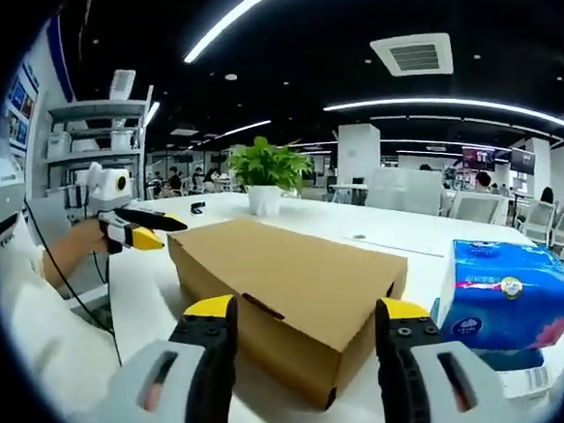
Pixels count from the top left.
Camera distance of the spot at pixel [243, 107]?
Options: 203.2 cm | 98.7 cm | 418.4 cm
418.4 cm
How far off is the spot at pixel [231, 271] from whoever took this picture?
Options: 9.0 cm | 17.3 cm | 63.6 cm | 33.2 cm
17.3 cm
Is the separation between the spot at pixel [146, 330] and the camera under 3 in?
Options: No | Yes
No
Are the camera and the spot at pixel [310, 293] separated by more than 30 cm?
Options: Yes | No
No
